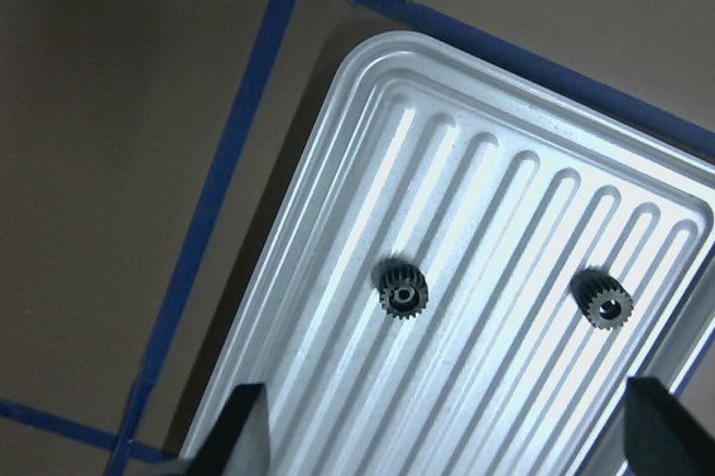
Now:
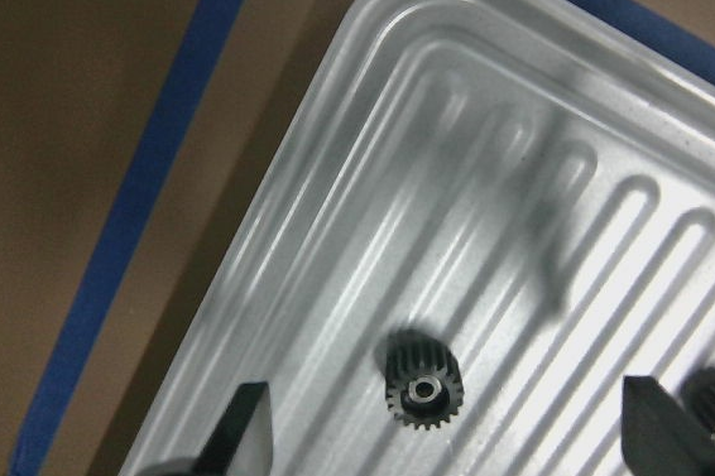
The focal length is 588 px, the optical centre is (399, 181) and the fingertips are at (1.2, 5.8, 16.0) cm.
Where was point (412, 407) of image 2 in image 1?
[397, 306]
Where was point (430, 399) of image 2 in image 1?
[408, 300]
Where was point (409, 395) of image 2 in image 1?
[395, 299]
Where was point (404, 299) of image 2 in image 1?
[387, 239]
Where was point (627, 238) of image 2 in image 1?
[524, 190]
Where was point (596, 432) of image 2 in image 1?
[519, 317]
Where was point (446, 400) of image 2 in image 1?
[418, 299]
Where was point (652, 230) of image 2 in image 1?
[539, 184]
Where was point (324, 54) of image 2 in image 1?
[325, 95]
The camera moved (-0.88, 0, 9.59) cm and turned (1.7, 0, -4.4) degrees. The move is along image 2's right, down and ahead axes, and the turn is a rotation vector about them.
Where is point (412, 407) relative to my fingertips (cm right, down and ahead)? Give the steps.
In image 1: (397, 306)
Lens distortion: small
Corrected for the turn = (397, 306) rotated by (-1.7, 0, 4.4) degrees = (387, 324)
Parallax in y = 324 - 407 = -83 px
Pixels from centre = 324 - 181 = 143 px
Depth = (focal length × move down - pixels from centre × move ahead) / parallax = (588 × 0 - 143 × 9.59) / (-83) = (0 - 1371.37) / (-83) = -1371.37 / (-83) = 16.5 cm
Right of the camera = (x - centre x) × depth / focal length = (412 - 399) × 16.5 / 588 = 0.4 cm
Down from the camera = (y - centre y) × depth / focal length = (407 - 181) × 16.5 / 588 = 6.3 cm
From the fingertips = (right, down, depth) - fingertips = (0.4, 6.3, 16.5) - (1.2, 5.8, 16.0) = (-0.8, 0.5, 0.5) cm
Between the fingers? yes
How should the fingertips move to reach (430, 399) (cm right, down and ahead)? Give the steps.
In image 1: (408, 300)
Lens distortion: small
Corrected for the turn = (408, 300) rotated by (-1.7, 0, 4.4) degrees = (398, 319)
Parallax in y = 319 - 399 = -80 px
Pixels from centre = 319 - 181 = 138 px
Depth = (focal length × move down - pixels from centre × move ahead) / parallax = (588 × 0 - 138 × 9.59) / (-80) = (0 - 1323.42) / (-80) = -1323.42 / (-80) = 16.5 cm
Right of the camera = (x - centre x) × depth / focal length = (430 - 399) × 16.5 / 588 = 0.9 cm
Down from the camera = (y - centre y) × depth / focal length = (399 - 181) × 16.5 / 588 = 6.1 cm
From the fingertips = (right, down, depth) - fingertips = (0.9, 6.1, 16.5) - (1.2, 5.8, 16.0) = (-0.3, 0.3, 0.5) cm
Between the fingers? yes
